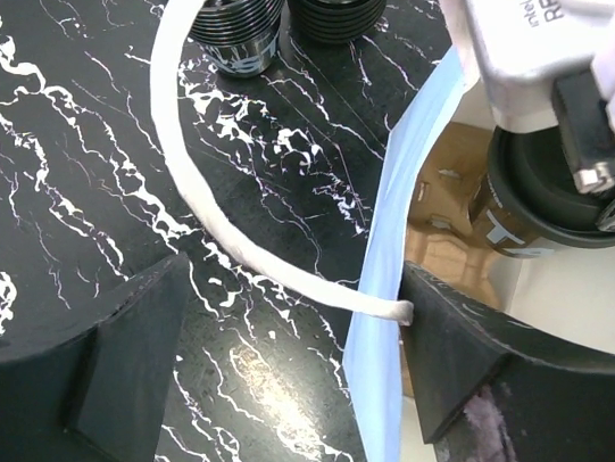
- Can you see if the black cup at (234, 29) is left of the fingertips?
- Yep.
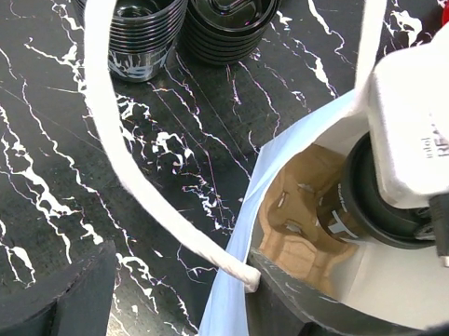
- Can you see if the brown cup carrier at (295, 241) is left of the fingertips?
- Nope.
